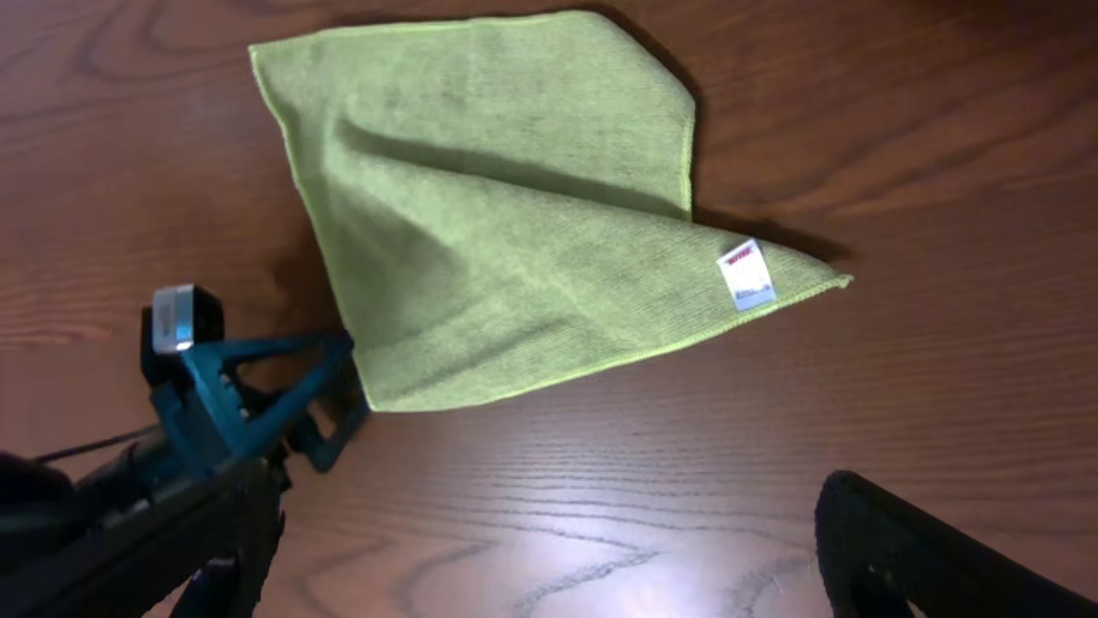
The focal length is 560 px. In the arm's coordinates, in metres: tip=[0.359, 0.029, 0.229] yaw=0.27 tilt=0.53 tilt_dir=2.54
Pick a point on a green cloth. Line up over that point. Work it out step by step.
Green cloth: at (489, 134)
Spot straight below the gripper: (694, 357)
Offset right in the picture ≈ -0.131 m
Offset up in the picture ≈ 0.138 m
Picture right, in the arm's axes = (cos(yaw), sin(yaw)) = (cos(0.27), sin(0.27)) = (0.964, 0.267)
Picture up, in the arm's axes = (-sin(yaw), cos(yaw)) = (-0.267, 0.964)
Move = offset right * picture right + offset up * picture up = -0.131 * (0.964, 0.267) + 0.138 * (-0.267, 0.964) = (-0.163, 0.098) m
Target = tip + move = (0.359, 0.029) + (-0.163, 0.098) = (0.196, 0.127) m
Length of the move = sqrt((-0.163)^2 + 0.098^2) = 0.190 m
Lined up before the move (within 0.02 m)? 0.190 >= 0.02, so no
